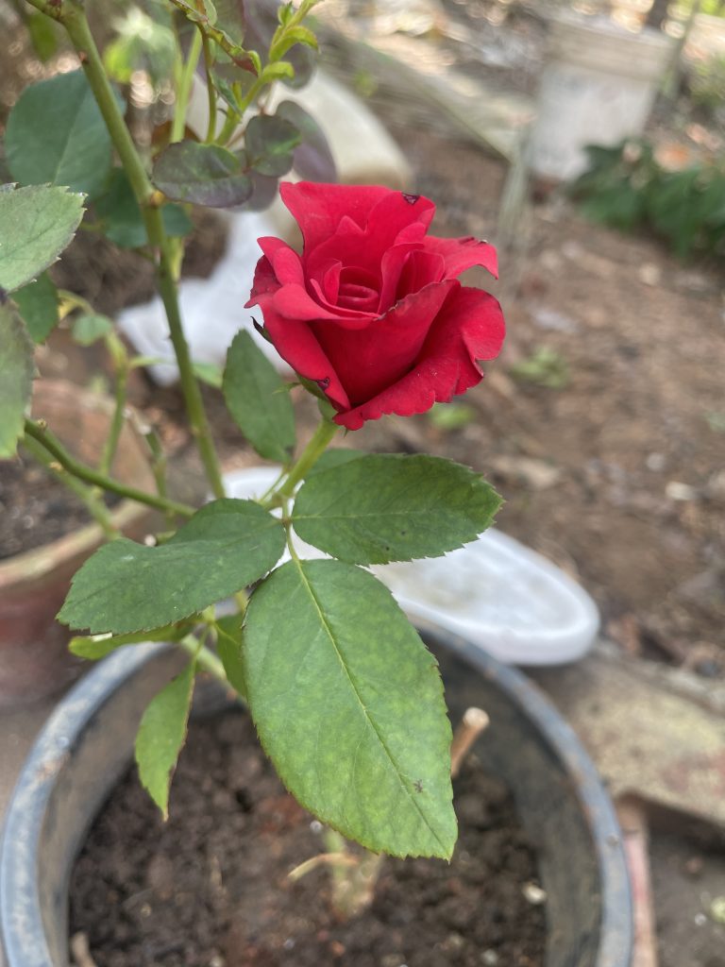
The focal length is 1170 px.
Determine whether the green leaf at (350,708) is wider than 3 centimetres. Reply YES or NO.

YES

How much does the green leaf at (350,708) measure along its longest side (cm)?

8.0

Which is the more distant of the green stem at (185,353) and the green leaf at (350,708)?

green stem

